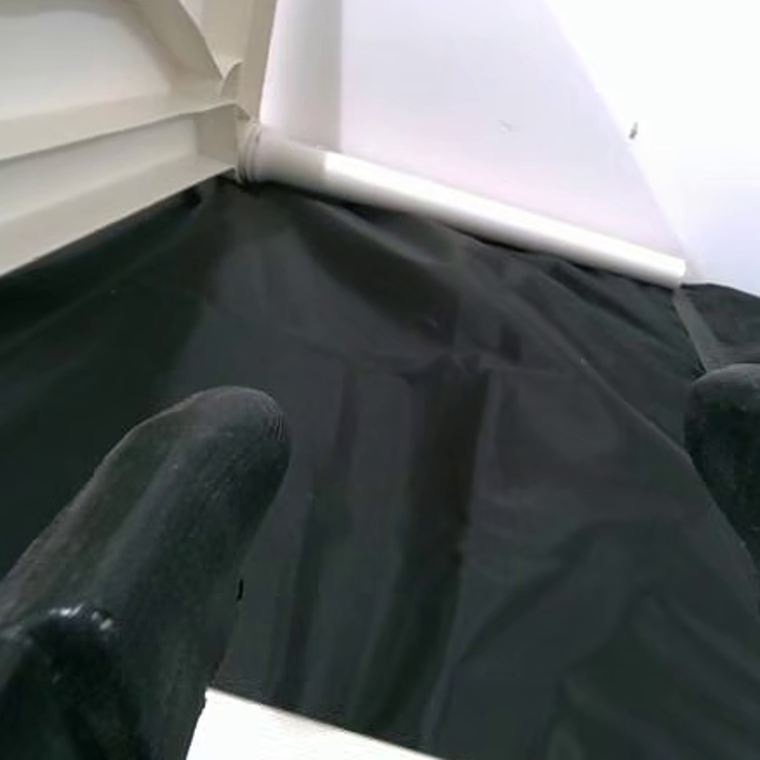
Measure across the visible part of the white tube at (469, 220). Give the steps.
True size ≈ 36.0 cm
Endpoints: (242, 149), (675, 286)
Apparent size = √((675 − 242)² + (286 − 149)²) = 454 px
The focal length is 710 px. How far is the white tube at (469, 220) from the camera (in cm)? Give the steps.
Distance = focal length × true size ÷ apparent size = 710 × 36.0 ÷ 454 = 56.3 cm
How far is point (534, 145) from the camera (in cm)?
56.6
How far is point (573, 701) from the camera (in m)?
0.20
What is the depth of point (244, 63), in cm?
52.8
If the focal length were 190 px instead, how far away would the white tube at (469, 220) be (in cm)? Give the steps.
Distance = focal length × true size ÷ apparent size = 190 × 36.0 ÷ 454 = 15.1 cm
